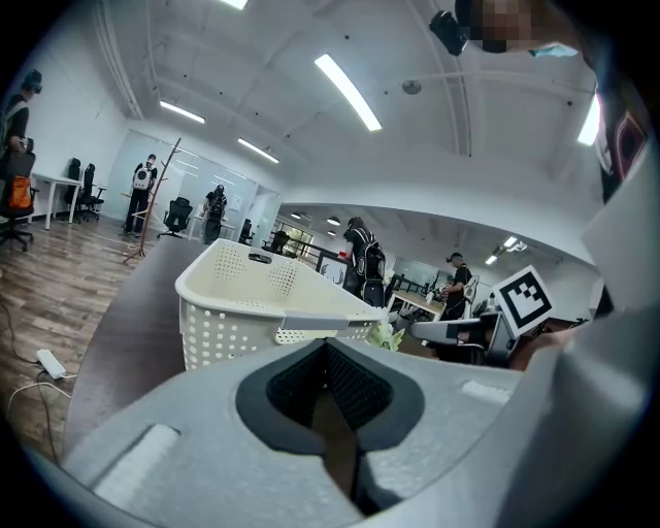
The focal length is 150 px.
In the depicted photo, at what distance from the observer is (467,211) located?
1889 mm

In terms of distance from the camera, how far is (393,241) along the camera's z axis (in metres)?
4.442

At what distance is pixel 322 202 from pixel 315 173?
1.169 m

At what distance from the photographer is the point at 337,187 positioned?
12.192 feet

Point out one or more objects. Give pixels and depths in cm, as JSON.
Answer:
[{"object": "basket", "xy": [248, 299], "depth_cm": 42.0}]

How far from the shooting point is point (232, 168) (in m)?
3.703

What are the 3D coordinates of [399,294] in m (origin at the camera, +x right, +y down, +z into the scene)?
(1.235, 0.560, 2.473)

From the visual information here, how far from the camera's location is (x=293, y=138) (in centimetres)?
360.9

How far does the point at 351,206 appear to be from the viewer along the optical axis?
3465 mm

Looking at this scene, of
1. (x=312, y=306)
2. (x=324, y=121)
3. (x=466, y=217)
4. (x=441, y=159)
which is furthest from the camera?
(x=324, y=121)

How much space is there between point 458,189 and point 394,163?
4.465ft

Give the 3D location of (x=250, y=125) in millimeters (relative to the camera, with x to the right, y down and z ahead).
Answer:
(-2115, -3774, 3238)

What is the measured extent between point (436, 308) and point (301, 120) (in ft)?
15.377

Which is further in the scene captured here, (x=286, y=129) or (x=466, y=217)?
(x=286, y=129)

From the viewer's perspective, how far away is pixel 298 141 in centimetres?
367.5

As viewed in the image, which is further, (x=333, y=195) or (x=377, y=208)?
(x=333, y=195)

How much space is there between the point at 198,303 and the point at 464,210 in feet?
9.901

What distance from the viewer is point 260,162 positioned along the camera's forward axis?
13.570 feet
